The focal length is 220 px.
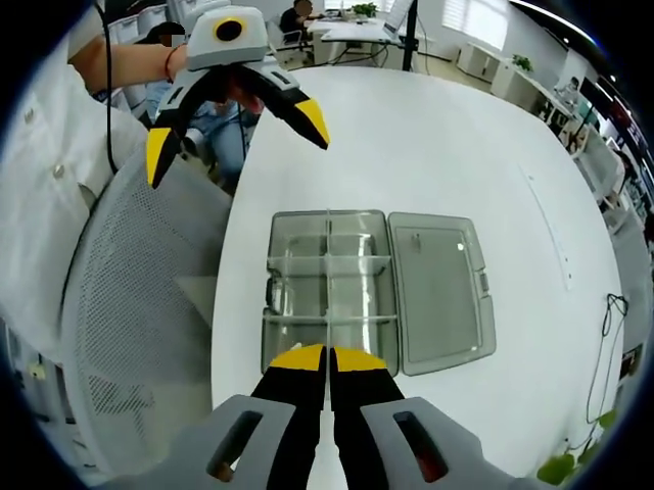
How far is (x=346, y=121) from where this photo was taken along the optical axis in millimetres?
355

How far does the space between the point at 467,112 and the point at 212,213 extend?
62.6 cm

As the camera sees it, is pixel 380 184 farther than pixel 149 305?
Yes

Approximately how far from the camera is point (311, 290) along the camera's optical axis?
228mm

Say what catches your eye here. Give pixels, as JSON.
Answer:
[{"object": "thin clear divider", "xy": [322, 296]}]

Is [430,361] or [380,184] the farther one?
[380,184]

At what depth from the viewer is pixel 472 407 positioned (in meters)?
0.16

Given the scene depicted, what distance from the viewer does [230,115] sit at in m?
0.76

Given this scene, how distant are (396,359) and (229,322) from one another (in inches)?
7.04

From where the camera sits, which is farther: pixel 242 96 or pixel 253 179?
pixel 253 179

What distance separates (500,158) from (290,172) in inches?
16.92

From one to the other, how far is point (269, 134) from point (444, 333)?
16.10 inches

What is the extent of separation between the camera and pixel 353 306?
0.720ft

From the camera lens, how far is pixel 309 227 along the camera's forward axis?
23.6cm

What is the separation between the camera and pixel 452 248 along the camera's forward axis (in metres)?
0.22

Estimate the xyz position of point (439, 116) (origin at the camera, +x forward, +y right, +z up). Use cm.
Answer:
(37.2, 25.4, 30.2)

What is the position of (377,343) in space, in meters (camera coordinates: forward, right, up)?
(0.201, 0.050, -0.095)

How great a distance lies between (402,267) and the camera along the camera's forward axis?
0.677ft
